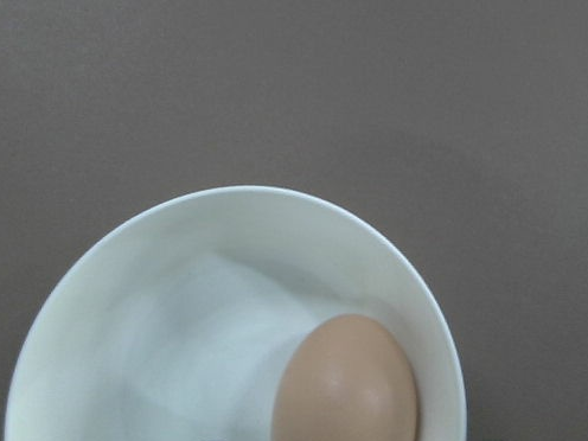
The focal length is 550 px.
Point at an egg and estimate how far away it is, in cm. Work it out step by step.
Position in the image: (347, 391)
Edges: (281, 379), (414, 379)
Size in the image = 414 - 281 = 133 px
Physical size ≈ 3.8 cm
Distance from the camera = focal length · physical size / size in the image = 550 · 3.8 / 133 = 15.7 cm
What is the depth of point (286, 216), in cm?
16.6
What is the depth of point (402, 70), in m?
0.222
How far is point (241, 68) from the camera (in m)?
0.218
